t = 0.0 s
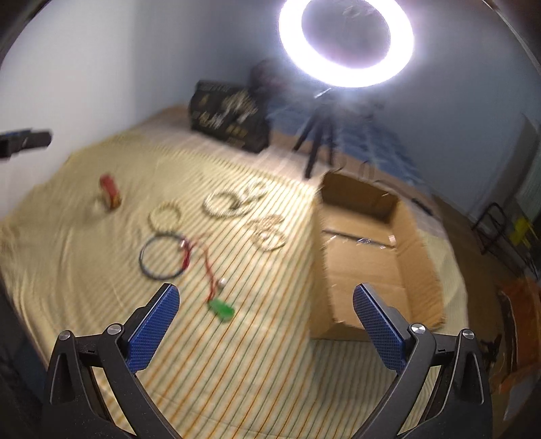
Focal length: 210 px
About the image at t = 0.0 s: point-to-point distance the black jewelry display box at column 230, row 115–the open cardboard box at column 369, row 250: 41.5 cm
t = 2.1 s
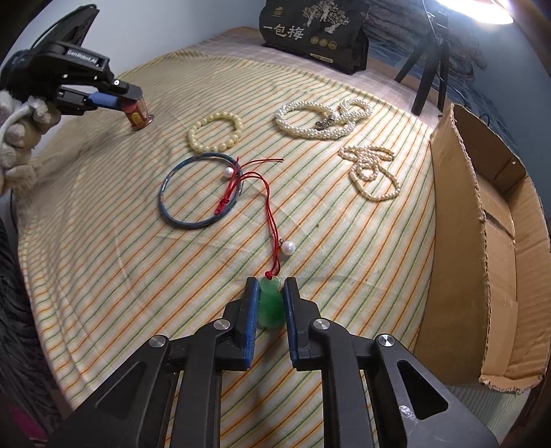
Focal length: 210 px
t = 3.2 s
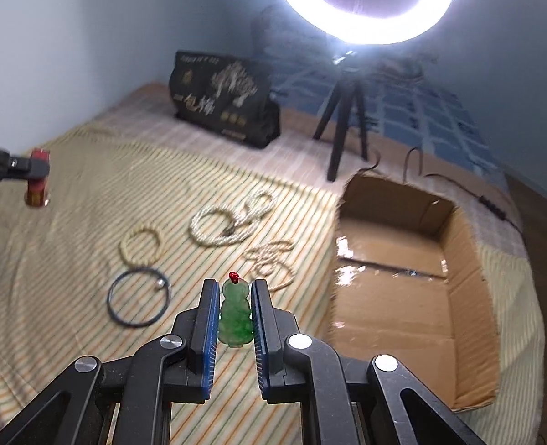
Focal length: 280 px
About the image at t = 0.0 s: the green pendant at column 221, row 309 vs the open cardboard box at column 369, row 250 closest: The green pendant
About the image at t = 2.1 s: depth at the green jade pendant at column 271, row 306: 11.3 cm
